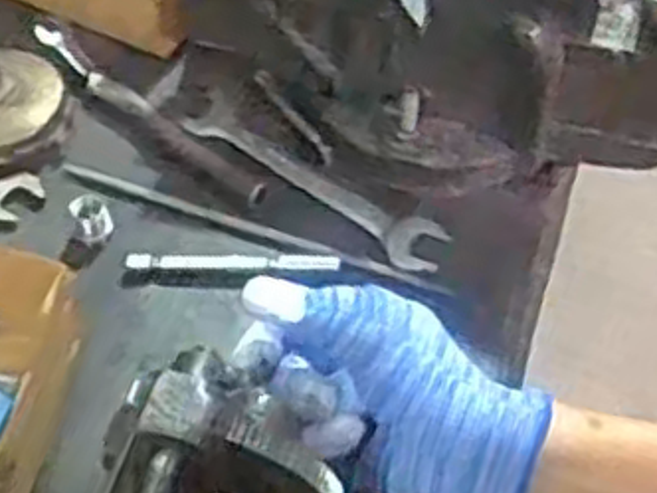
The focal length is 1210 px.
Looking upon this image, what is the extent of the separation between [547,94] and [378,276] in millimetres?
130

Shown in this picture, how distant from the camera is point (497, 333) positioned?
0.599 m

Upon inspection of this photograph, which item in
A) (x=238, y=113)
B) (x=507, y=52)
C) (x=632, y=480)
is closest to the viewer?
(x=632, y=480)

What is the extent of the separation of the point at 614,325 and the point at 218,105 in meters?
0.754

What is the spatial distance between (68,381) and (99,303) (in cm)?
4.9

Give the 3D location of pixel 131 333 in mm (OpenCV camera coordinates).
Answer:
(-96, 42, 595)

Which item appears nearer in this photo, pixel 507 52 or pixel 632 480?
pixel 632 480

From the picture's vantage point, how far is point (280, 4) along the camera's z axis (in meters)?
0.621

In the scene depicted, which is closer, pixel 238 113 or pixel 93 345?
pixel 93 345

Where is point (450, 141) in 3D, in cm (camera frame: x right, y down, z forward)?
(6.5, -5.6, 64.7)

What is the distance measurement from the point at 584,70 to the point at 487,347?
0.493 ft

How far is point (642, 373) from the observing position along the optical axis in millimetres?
1307

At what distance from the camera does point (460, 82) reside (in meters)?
0.631

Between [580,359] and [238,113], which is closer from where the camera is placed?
[238,113]

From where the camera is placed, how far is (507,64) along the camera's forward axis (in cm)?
61.7

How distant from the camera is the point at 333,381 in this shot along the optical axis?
1.658 feet

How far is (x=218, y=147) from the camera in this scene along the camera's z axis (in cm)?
67.7

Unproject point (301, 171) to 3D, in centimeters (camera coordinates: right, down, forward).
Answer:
(-1.5, -4.2, 67.0)

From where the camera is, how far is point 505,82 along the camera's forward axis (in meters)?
0.626

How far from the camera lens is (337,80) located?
65.4 cm

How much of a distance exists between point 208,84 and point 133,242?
127 millimetres

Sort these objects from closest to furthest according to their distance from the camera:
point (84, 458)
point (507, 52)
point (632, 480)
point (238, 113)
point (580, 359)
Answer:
point (632, 480)
point (84, 458)
point (507, 52)
point (238, 113)
point (580, 359)

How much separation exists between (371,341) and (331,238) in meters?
0.159
